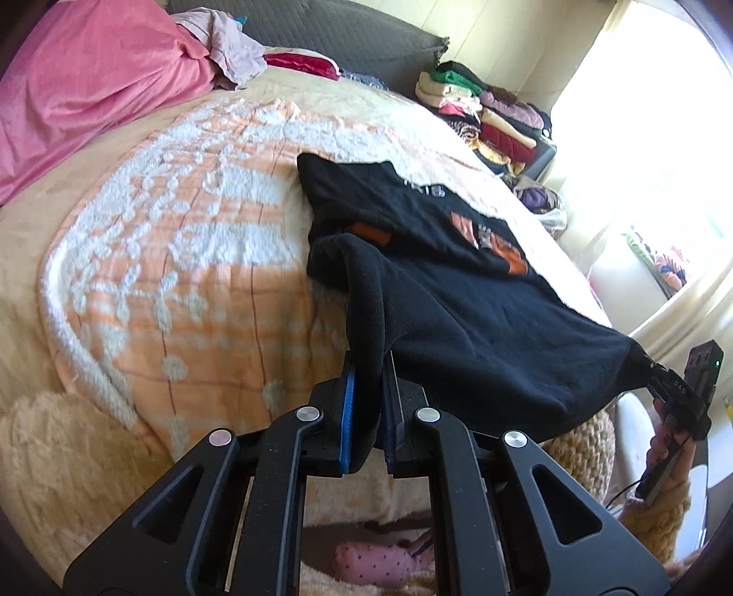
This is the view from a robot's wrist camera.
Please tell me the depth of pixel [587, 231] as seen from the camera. Roughly 1350 mm from the viewpoint.
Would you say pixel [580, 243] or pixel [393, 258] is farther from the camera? It would be pixel [580, 243].
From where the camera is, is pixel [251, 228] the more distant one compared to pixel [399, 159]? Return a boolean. False
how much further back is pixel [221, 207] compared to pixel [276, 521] It's 220 mm deeper.
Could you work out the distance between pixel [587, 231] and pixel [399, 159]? 1551 mm or so.
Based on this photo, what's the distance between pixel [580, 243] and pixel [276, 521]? approx 1968 mm
